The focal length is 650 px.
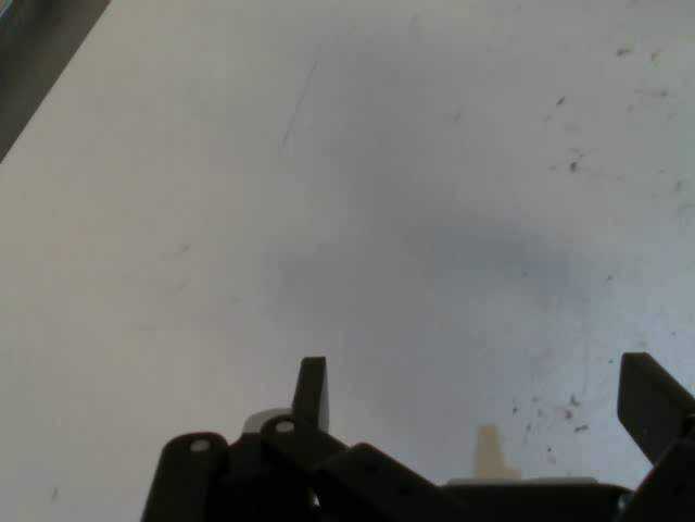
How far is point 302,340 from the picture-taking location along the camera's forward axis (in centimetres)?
33.3

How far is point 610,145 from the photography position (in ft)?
1.104

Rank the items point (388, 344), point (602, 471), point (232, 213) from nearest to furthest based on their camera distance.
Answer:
point (602, 471) → point (388, 344) → point (232, 213)

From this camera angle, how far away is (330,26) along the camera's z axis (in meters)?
0.390

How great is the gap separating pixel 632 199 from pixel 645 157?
0.078ft

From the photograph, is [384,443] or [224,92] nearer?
[384,443]

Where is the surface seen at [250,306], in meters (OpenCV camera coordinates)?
(-0.051, 0.024, 0.343)

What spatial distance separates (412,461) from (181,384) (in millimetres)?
122

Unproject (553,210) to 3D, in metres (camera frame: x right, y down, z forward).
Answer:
(0.103, -0.025, 0.331)

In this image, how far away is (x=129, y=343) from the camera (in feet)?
1.142

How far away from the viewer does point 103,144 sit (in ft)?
1.270

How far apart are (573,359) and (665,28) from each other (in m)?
0.185

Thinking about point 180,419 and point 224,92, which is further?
point 224,92

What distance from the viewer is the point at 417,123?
1.172 ft

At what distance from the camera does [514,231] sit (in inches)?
12.99

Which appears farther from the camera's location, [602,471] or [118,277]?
[118,277]

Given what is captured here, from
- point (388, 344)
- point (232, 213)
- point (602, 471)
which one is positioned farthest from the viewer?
point (232, 213)

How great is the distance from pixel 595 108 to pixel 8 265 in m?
0.332

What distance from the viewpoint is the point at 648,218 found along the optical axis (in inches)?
12.68

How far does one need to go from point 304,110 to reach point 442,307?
0.139 metres

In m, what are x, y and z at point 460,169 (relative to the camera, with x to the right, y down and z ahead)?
(0.059, -0.048, 0.345)

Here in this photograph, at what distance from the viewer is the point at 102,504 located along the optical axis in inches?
12.85

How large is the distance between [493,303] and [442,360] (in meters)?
0.037
